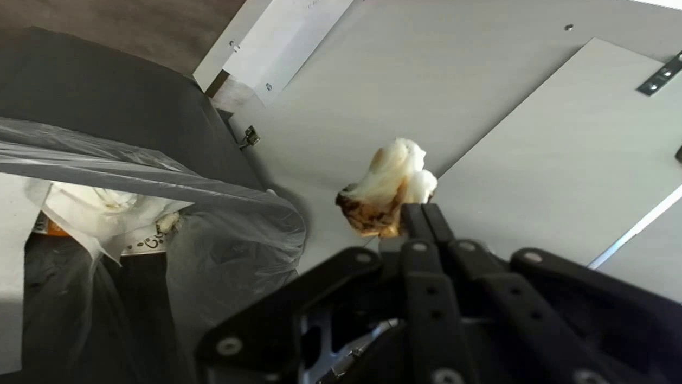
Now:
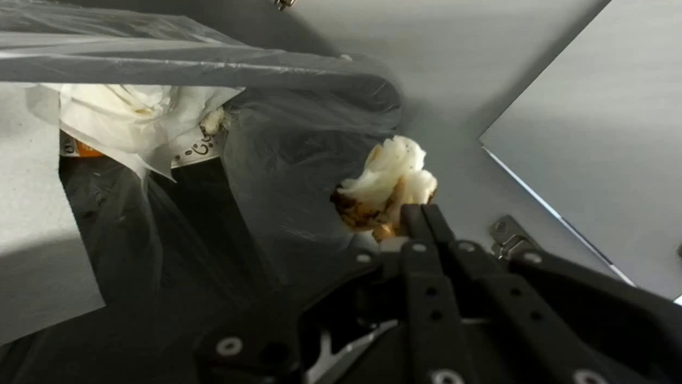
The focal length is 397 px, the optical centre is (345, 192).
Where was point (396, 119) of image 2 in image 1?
[300, 239]
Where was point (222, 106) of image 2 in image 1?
[178, 211]
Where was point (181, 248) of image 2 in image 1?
[108, 327]
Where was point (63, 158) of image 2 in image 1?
[33, 233]
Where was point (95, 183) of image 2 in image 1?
[50, 259]
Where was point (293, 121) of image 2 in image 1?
[227, 230]
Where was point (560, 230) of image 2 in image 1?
hidden
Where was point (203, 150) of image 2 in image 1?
[153, 244]
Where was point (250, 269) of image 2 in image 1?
[166, 357]
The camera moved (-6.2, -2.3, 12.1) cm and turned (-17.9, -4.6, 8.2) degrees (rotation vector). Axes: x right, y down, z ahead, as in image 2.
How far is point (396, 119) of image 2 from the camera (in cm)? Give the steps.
In image 1: (300, 239)
Lens distortion: small
Corrected for the turn = (300, 239) rotated by (17.9, 4.6, -8.2) degrees = (330, 118)
Shift in x = 330 - 396 = -66 px
Pixels from centre = 330 - 345 = -15 px
Depth = (focal length × move right - pixels from centre × move ahead) / shift = (397 × (-6.2) - (-15) × 12.1) / (-66) = (-2461.4 - (-181.5)) / (-66) = -2279.9 / (-66) = 34.5 cm
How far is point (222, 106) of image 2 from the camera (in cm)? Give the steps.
In image 1: (178, 211)
Lens distortion: small
Corrected for the turn = (178, 211) rotated by (17.9, 4.6, -8.2) degrees = (206, 108)
Shift in x = 206 - 222 = -16 px
Pixels from centre = 206 - 345 = -139 px
Depth = (focal length × move right - pixels from centre × move ahead) / shift = (397 × (-6.2) - (-139) × 12.1) / (-16) = (-2461.4 - (-1681.9)) / (-16) = -779.5 / (-16) = 48.7 cm
